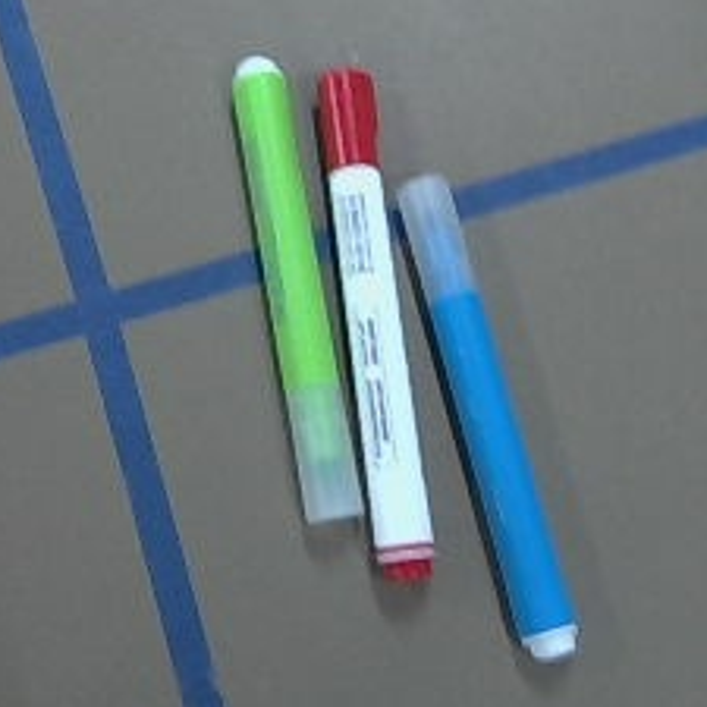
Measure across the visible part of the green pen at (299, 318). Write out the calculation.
Physical span ≈ 13.3 cm
Opposite edges: (255, 57), (334, 518)
Apparent span = sqrt((334 - 255)^2 + (518 - 57)^2) = 468 px
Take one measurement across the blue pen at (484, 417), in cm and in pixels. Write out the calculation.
Physical span ≈ 13.4 cm
Opposite edges: (415, 181), (555, 658)
Apparent span = sqrt((555 - 415)^2 + (658 - 181)^2) = 497 px
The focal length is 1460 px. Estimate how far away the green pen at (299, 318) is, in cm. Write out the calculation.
Distance from the camera = focal length * physical span / apparent span = 1460 * 13.3 / 468 = 41.5 cm
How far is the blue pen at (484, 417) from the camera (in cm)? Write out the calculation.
Distance from the camera = focal length * physical span / apparent span = 1460 * 13.4 / 497 = 39.4 cm
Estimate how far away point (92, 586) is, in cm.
38.5
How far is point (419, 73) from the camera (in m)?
0.44
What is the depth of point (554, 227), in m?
0.43
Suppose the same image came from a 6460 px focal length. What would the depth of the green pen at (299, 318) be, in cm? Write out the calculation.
Distance from the camera = focal length * physical span / apparent span = 6460 * 13.3 / 468 = 183.6 cm
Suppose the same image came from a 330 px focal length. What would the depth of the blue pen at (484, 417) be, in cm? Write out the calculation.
Distance from the camera = focal length * physical span / apparent span = 330 * 13.4 / 497 = 8.9 cm
